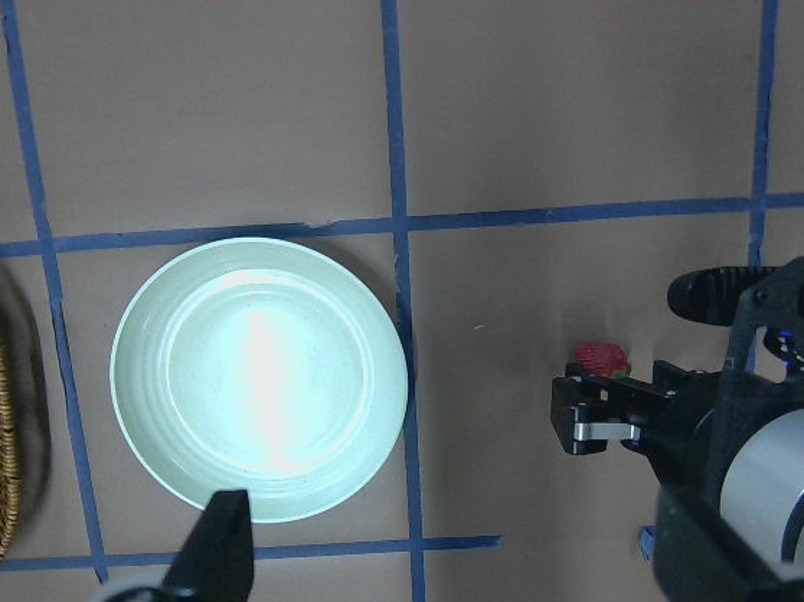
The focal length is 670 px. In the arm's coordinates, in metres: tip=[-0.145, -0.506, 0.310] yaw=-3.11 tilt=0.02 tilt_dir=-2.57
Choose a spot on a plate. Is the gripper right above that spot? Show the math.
Plate: pixel (258, 375)
Spot straight below the gripper: (421, 312)
Offset right in the image: about -0.113 m
Offset up in the image: about -0.040 m
Image right, in the arm's axes = (cos(yaw), sin(yaw)) = (cos(-3.11), sin(-3.11)) = (-1.000, -0.032)
Image up, in the arm's axes = (-sin(yaw), cos(yaw)) = (0.032, -1.000)
Move = offset right * image right + offset up * image up = -0.113 * (-1.000, -0.032) + (-0.040) * (0.032, -1.000) = (0.112, 0.044) m
New position = tip + move = (-0.145, -0.506) + (0.112, 0.044) = (-0.033, -0.462) m
Distance to move = sqrt(0.112^2 + 0.044^2) = 0.120 m
Lined up (within 0.02 m)? 0.120 >= 0.02, so no
